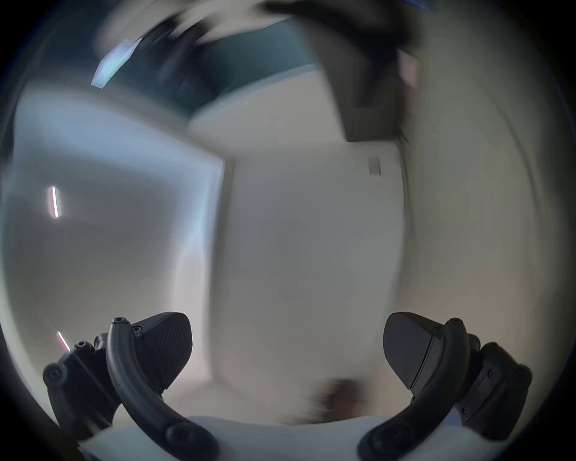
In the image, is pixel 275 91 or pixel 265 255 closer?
pixel 275 91

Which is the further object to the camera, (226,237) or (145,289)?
(226,237)

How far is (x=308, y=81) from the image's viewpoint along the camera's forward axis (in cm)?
79.0

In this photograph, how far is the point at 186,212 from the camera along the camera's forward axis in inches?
64.60

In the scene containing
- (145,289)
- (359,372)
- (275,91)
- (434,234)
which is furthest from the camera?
(145,289)

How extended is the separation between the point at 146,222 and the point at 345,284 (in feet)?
6.27

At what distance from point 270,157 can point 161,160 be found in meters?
1.18

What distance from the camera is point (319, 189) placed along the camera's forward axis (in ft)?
5.02

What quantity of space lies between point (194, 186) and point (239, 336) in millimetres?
1801

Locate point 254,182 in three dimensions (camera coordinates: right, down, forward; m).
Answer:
(-0.388, -0.558, 1.877)

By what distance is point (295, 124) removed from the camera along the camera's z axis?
122.9 cm

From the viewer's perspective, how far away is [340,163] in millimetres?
1463

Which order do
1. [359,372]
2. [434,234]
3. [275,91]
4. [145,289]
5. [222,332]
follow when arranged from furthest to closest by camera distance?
[222,332] → [145,289] → [359,372] → [275,91] → [434,234]

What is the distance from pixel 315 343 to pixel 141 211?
2.05 meters

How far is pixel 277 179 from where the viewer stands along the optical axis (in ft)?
5.71

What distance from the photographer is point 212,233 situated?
6.249 feet

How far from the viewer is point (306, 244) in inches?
60.08

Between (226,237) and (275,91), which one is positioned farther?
(226,237)

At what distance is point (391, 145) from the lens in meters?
1.26

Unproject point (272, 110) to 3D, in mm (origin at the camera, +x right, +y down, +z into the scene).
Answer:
(-118, -902, 1065)

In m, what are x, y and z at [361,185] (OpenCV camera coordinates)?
(0.634, -0.399, 1.368)

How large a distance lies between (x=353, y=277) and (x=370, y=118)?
1276 mm

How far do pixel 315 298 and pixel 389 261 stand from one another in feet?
2.33
